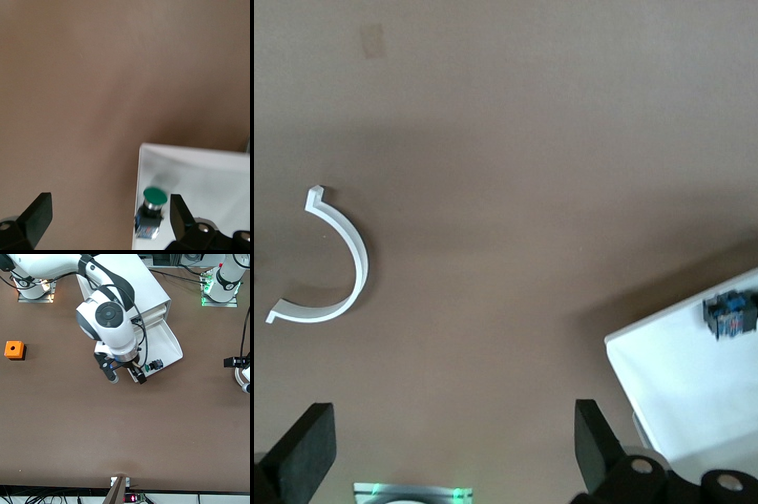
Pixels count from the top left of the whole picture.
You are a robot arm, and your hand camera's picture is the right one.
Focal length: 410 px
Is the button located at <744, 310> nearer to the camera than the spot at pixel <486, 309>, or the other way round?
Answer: the button located at <744, 310>
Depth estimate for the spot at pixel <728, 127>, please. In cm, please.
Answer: about 43.8 cm
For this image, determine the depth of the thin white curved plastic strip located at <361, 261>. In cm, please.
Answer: about 47.0 cm
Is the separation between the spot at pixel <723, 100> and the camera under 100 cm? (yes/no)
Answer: yes
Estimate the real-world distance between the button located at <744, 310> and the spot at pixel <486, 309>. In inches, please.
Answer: about 11.3 in
